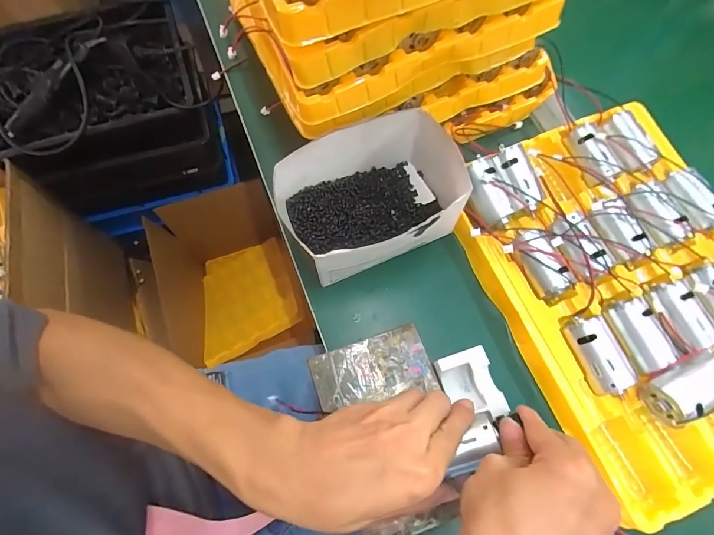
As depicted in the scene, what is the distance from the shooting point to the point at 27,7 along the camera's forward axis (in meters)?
0.71

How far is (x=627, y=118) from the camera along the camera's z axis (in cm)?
37.8

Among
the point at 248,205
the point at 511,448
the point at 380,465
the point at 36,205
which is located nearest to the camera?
the point at 380,465

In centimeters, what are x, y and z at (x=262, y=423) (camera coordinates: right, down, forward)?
(-6.0, 9.9, 24.4)

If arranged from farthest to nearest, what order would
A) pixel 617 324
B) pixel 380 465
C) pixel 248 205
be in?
pixel 248 205 → pixel 617 324 → pixel 380 465

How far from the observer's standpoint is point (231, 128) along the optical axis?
109.1 cm

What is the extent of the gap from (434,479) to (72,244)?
0.90m

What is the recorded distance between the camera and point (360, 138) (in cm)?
34.6

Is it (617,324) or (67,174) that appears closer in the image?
(617,324)

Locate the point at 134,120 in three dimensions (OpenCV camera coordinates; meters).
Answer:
(-0.393, -0.260, 0.681)

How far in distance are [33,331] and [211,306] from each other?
73.9 cm

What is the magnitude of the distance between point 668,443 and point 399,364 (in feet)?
0.74

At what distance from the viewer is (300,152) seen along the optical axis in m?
0.33

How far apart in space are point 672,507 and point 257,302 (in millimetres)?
794

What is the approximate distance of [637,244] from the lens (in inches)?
13.14

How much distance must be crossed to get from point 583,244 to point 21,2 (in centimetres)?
100.2

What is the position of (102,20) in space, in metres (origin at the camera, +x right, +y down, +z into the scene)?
(-0.467, -0.453, 0.708)

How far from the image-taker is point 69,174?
72.8cm

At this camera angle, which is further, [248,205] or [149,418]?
[248,205]

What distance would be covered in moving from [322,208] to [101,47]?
2.030 ft

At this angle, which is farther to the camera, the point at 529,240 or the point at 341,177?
the point at 341,177

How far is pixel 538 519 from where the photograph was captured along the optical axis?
0.635 feet

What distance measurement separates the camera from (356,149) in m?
0.36
